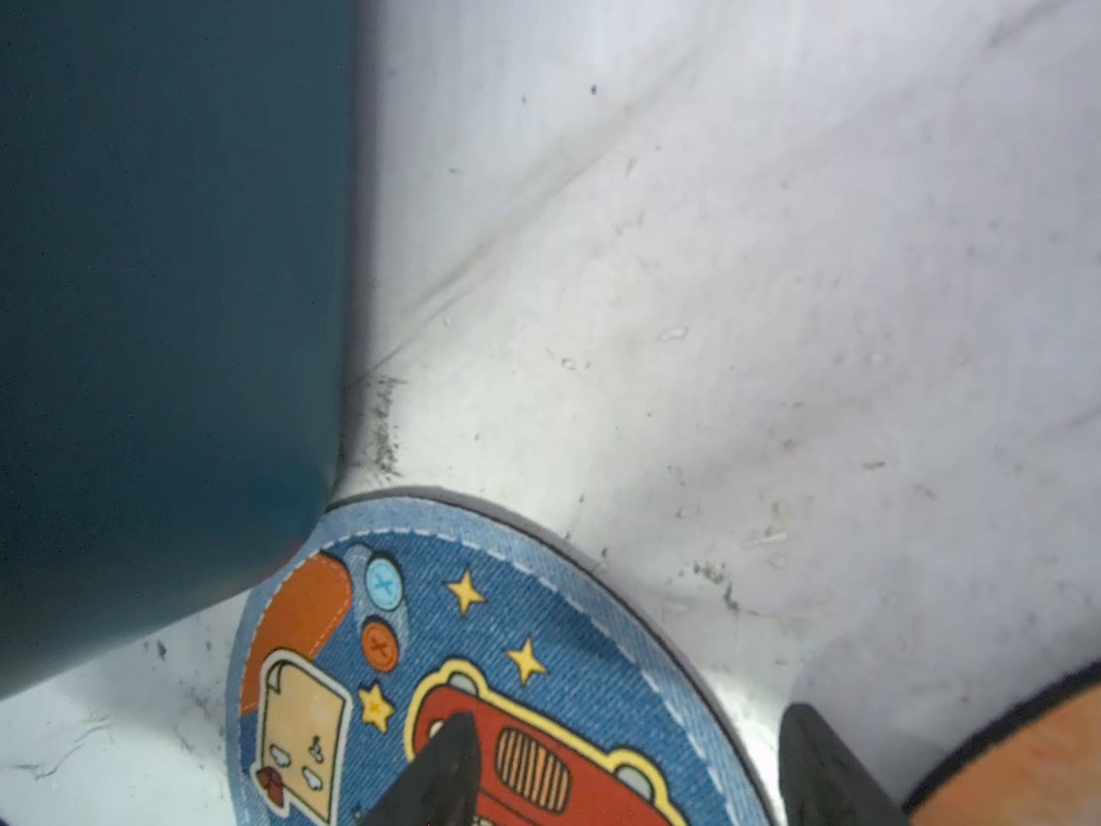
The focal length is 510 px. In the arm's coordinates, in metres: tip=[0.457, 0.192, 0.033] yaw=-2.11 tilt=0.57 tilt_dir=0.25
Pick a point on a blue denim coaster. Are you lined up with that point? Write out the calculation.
Blue denim coaster: at (575, 713)
Where the gripper would land: (655, 701)
Gap right in the image ~ -0.018 m
Gap up in the image ~ -0.006 m
Image right, in the arm's axes = (cos(yaw), sin(yaw)) = (cos(-2.11), sin(-2.11)) = (-0.513, -0.858)
Image up, in the arm's axes = (-sin(yaw), cos(yaw)) = (0.858, -0.513)
Move = gap right * image right + gap up * image up = -0.018 * (-0.513, -0.858) + (-0.006) * (0.858, -0.513) = (0.004, 0.019) m
Target = tip + move = (0.457, 0.192) + (0.004, 0.019) = (0.461, 0.211) m
Distance to move = sqrt(0.004**2 + 0.019**2) = 0.019 m
Lined up (within 0.02 m)? 0.019 < 0.02, so yes
